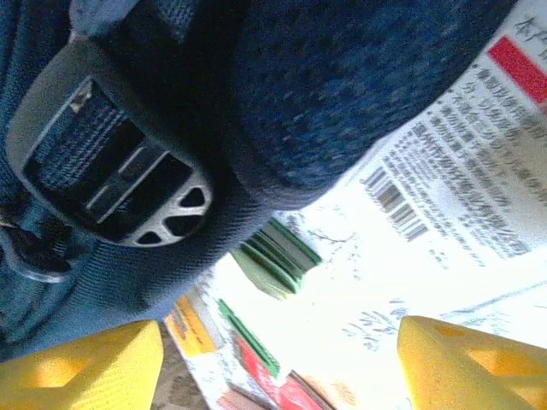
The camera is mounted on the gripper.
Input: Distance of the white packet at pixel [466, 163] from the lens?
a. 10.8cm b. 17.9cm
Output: a
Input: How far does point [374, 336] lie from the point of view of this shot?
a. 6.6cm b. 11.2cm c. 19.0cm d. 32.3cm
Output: c
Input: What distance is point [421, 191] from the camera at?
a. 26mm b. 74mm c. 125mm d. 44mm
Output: c
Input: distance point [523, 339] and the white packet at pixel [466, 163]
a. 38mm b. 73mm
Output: b
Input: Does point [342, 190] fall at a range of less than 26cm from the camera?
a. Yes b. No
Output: a
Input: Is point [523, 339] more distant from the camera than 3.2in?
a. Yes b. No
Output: a
